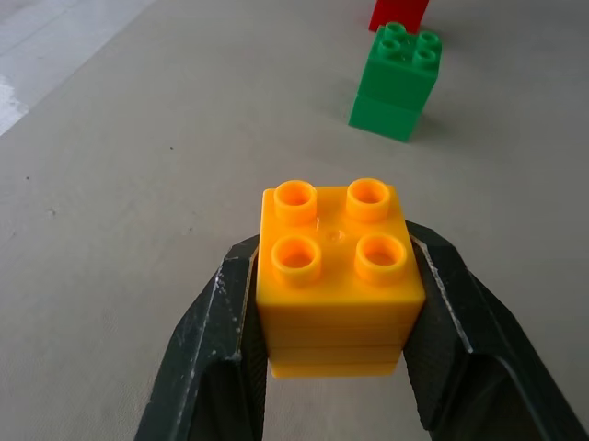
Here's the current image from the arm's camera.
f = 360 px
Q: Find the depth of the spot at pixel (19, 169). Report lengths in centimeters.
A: 13.4 cm
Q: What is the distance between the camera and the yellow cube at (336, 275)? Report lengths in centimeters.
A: 7.0 cm
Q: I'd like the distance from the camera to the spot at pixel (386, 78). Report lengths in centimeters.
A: 16.0 cm
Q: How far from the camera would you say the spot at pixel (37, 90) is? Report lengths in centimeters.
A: 16.0 cm
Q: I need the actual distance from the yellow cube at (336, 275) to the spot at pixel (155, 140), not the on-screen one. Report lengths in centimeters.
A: 11.2 cm
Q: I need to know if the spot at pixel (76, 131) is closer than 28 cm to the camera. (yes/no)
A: yes
